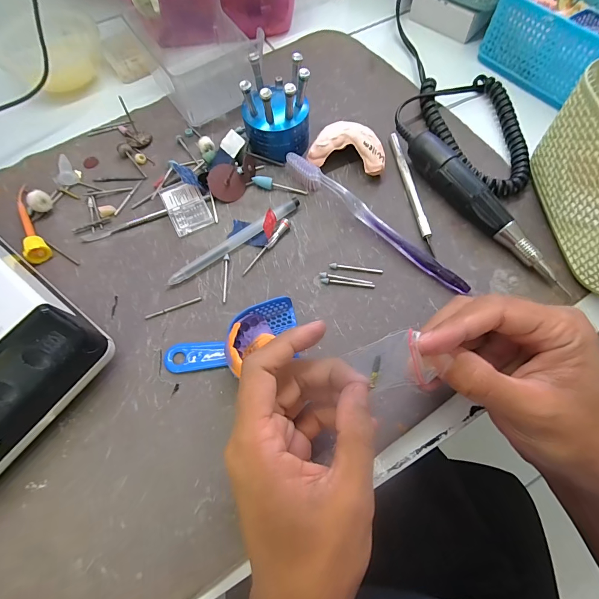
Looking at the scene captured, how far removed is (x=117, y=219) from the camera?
29.6 cm

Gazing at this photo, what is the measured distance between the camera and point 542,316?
0.168 m

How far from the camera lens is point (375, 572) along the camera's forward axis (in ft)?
1.227

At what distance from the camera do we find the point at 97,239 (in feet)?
0.941

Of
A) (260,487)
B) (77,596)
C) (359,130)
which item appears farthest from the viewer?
(359,130)

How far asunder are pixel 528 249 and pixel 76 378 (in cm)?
33.2

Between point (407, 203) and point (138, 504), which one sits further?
point (407, 203)

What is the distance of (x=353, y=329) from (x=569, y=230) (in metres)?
0.180

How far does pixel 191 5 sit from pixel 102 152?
0.559ft

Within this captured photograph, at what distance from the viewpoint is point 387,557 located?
1.252ft

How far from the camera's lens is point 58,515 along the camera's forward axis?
0.691 ft

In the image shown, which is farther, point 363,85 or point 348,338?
point 363,85

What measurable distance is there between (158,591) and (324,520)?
11.9 centimetres

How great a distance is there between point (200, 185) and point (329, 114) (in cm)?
15.2

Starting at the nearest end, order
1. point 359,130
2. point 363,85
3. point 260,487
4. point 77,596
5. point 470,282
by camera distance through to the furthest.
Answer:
point 260,487 < point 77,596 < point 470,282 < point 359,130 < point 363,85

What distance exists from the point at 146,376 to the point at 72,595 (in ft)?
0.412

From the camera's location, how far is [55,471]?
0.219m

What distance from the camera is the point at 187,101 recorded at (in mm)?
306

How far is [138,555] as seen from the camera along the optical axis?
19.9cm

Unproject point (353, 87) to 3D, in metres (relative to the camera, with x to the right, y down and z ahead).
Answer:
(0.057, -0.224, 0.356)

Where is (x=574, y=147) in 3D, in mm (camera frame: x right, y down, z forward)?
(199, -110, 244)

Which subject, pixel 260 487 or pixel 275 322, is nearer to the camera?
pixel 260 487

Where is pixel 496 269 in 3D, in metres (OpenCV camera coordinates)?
(0.158, -0.024, 0.270)
